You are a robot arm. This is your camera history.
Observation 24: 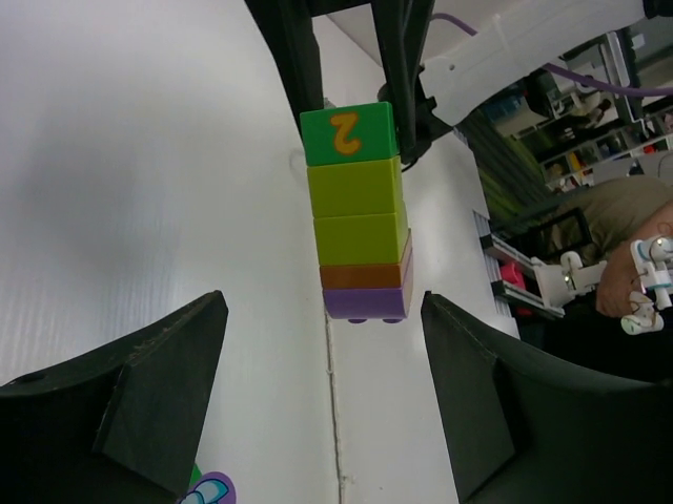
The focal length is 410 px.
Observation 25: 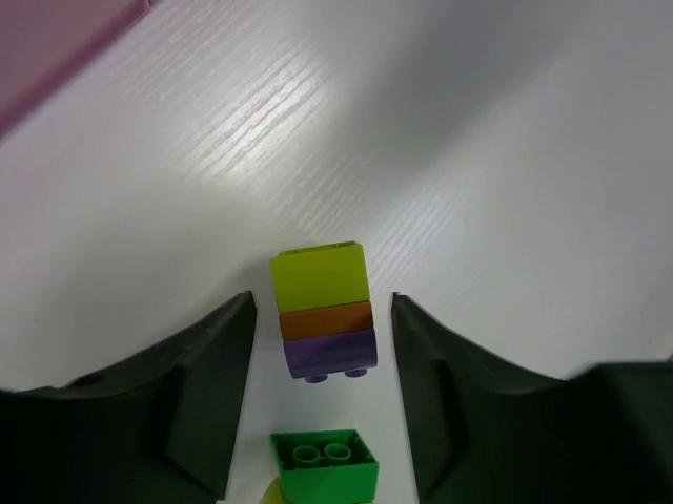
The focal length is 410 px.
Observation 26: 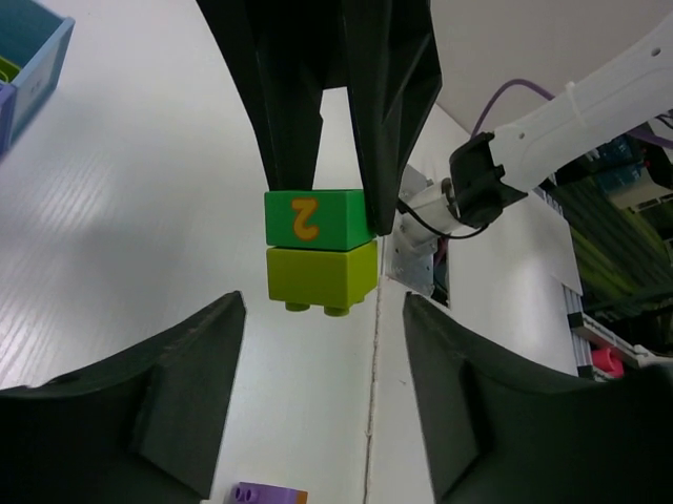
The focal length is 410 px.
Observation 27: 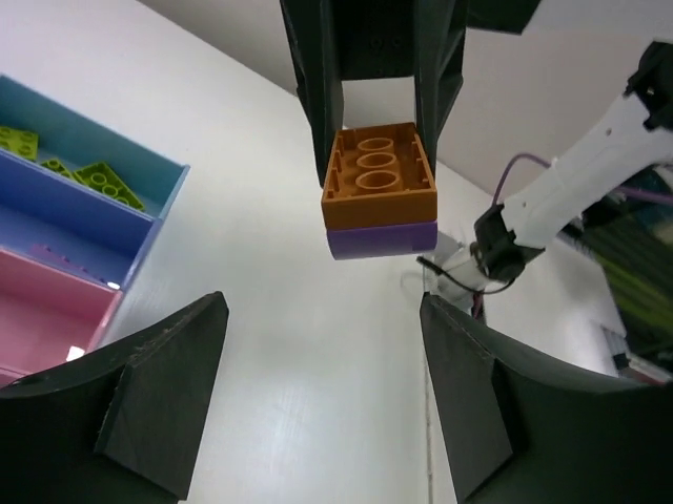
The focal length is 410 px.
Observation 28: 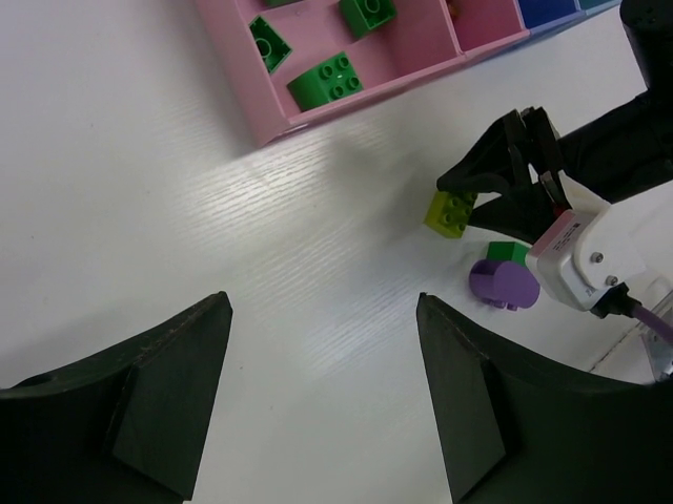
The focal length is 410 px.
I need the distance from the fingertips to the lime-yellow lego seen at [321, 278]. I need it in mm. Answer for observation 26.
11 millimeters
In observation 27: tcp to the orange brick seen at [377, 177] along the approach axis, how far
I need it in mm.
20 millimeters
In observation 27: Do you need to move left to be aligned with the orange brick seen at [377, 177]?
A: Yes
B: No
B: No
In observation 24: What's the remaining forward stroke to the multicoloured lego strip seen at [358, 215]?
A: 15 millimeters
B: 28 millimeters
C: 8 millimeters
B: 28 millimeters
